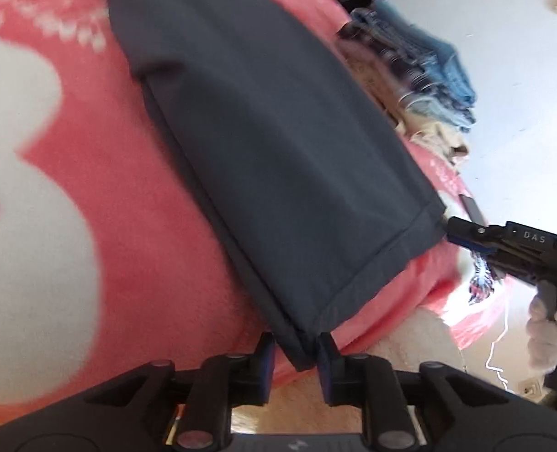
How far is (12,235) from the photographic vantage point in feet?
0.292

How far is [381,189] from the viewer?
0.252 metres

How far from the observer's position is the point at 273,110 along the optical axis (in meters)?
0.205

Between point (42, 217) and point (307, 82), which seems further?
point (307, 82)

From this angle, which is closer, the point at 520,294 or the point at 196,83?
the point at 196,83

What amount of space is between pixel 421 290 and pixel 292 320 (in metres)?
0.175

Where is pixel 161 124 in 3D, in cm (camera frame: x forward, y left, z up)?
(16.2, 6.0, 5.3)

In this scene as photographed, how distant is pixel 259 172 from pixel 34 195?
0.108 metres

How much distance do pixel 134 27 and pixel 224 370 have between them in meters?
0.217

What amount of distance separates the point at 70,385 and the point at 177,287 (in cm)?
5.7

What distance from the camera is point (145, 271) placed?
11.9cm

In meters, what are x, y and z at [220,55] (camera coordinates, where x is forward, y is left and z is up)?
(0.208, 0.041, 0.117)

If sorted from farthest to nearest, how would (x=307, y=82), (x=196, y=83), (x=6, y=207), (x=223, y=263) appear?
(x=307, y=82) → (x=196, y=83) → (x=223, y=263) → (x=6, y=207)

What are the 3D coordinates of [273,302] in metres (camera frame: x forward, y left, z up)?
(0.145, 0.002, -0.034)

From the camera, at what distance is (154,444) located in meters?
0.052

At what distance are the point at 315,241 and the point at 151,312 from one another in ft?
0.304

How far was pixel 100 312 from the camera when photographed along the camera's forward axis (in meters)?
0.101

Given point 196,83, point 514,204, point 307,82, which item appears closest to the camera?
point 196,83

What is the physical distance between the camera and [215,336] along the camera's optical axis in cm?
13.0

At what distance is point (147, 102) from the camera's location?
0.531ft

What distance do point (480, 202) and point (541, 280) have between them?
1.187 metres

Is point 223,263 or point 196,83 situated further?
point 196,83

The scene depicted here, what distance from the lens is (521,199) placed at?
3.698 ft
